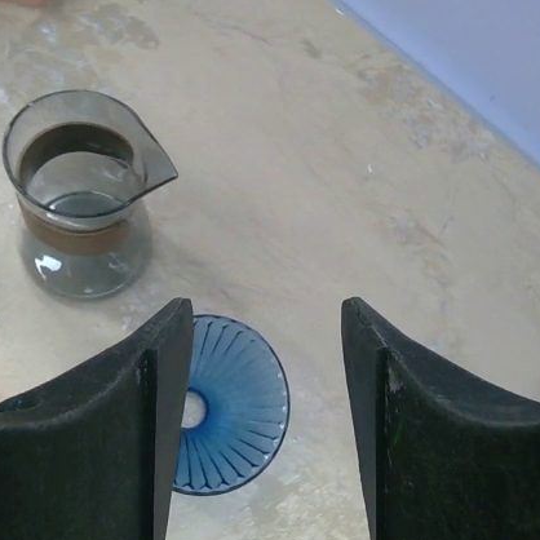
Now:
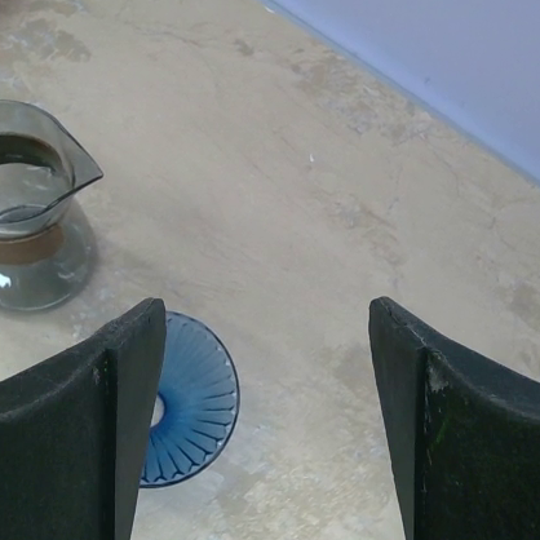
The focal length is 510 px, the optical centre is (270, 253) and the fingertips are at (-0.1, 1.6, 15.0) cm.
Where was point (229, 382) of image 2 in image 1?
[279, 395]
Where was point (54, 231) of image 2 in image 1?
[122, 228]
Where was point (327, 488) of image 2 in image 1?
[358, 508]
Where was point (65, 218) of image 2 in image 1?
[132, 215]
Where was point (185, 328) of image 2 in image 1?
[240, 336]
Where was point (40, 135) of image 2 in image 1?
[119, 128]
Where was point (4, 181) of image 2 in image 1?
[71, 166]
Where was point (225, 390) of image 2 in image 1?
[275, 403]
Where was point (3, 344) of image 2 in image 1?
[54, 329]
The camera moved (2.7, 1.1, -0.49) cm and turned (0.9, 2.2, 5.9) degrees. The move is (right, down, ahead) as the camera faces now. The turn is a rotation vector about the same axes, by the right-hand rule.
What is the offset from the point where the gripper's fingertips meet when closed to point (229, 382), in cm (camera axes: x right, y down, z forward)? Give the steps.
Match in image 1: (279, 395)
Lens distortion: small
With the camera's turn undone = (279, 395) rotated by (-0.9, -2.2, -5.9) degrees = (274, 403)
Shift in x = 274 - 229 = 45 px
Pixels from centre = 274 - 270 = 4 px
Depth = (focal length * move right - pixels from centre * move ahead) / shift = (510 * 2.7 - 4 * (-0.49)) / 45 = (1377 - (-1.96)) / 45 = 1378.96 / 45 = 30.6 cm
Right of the camera = (x - centre x) * depth / focal length = (229 - 270) * 30.6 / 510 = -2.5 cm
Down from the camera = (y - centre y) * depth / focal length = (382 - 253) * 30.6 / 510 = 7.7 cm
From the fingertips = (right, down, depth) - fingertips = (-2.5, 7.7, 30.6) - (-0.1, 1.6, 15.0) = (-2.4, 6.1, 15.6) cm
Between the fingers? no
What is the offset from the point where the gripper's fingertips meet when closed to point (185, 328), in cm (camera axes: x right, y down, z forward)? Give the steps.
Match in image 1: (240, 336)
Lens distortion: small
With the camera's turn undone = (240, 336) rotated by (-0.9, -2.2, -5.9) degrees = (229, 348)
Shift in x = 229 - 185 = 44 px
Pixels from centre = 229 - 270 = -41 px
Depth = (focal length * move right - pixels from centre * move ahead) / shift = (510 * 2.7 - (-41) * (-0.49)) / 44 = (1377 - 20.09) / 44 = 1356.91 / 44 = 30.8 cm
Right of the camera = (x - centre x) * depth / focal length = (185 - 270) * 30.8 / 510 = -5.1 cm
Down from the camera = (y - centre y) * depth / focal length = (328 - 253) * 30.8 / 510 = 4.5 cm
From the fingertips = (right, down, depth) - fingertips = (-5.1, 4.5, 30.8) - (-0.1, 1.6, 15.0) = (-5.0, 2.9, 15.8) cm
Between the fingers? no
